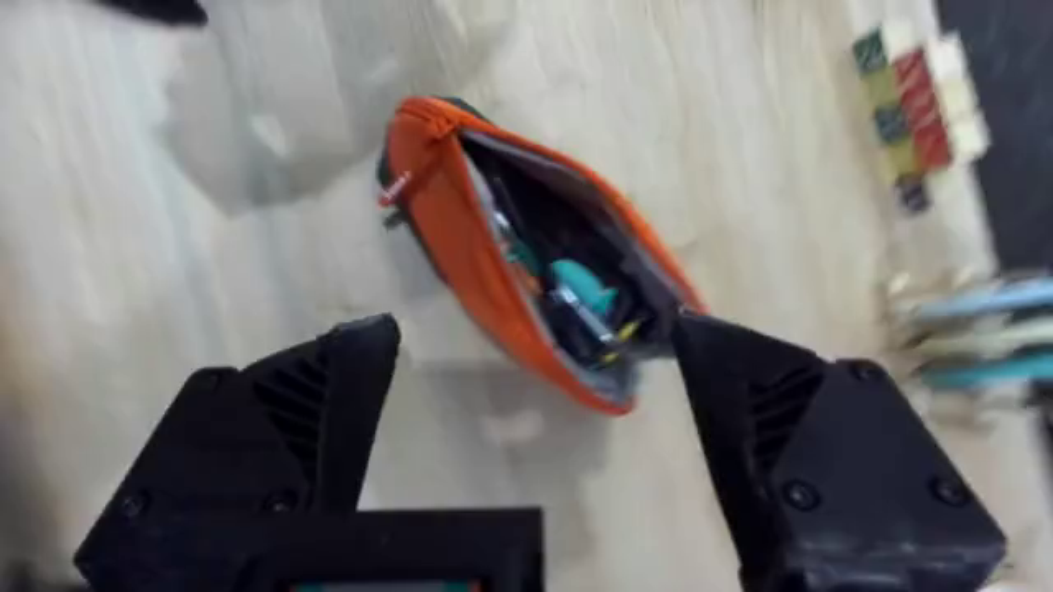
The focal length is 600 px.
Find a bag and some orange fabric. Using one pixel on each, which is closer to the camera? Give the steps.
Bag: at (550, 257), depth ≈ 39.0 cm
Orange fabric: at (436, 194), depth ≈ 33.9 cm
Depths: 33.9 < 39.0
Closer to the camera: orange fabric
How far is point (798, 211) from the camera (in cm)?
47.3
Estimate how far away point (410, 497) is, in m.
0.392
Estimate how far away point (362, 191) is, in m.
0.390
